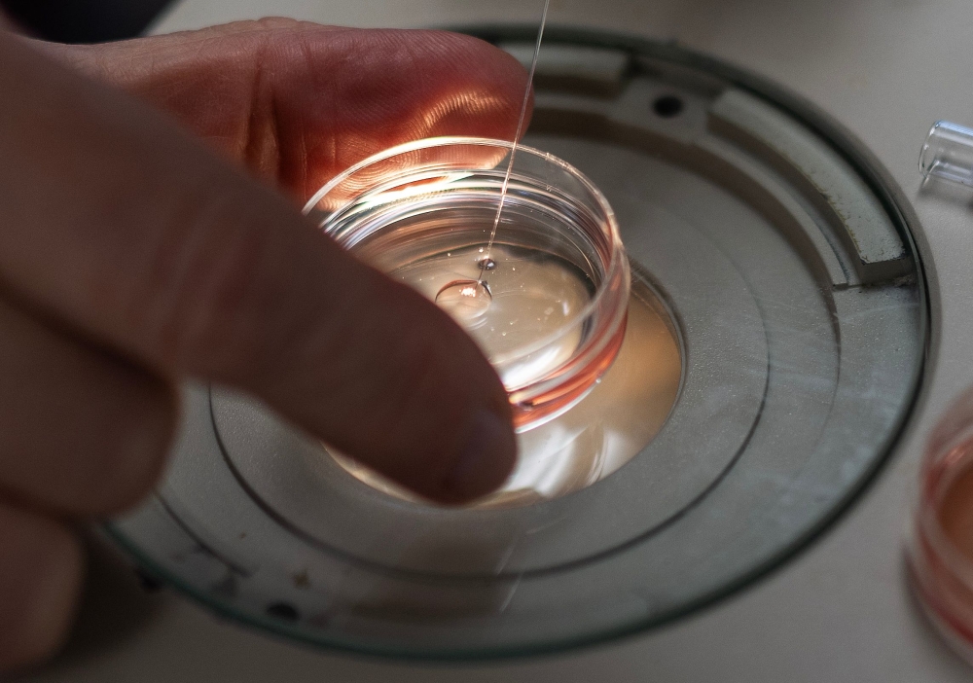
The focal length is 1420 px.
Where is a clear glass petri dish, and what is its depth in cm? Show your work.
Position in the image: (494, 263)
Endpoints: (369, 158), (617, 353)
Apparent span = sqrt((617 - 369)^2 + (353 - 158)^2) = 315 px
Physical span ≈ 3.4 cm
Depth = focal length * physical span / apparent span = 1420 * 3.4 / 315 = 15.3 cm
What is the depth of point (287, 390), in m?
0.114
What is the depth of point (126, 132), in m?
0.112
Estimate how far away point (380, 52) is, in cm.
15.4
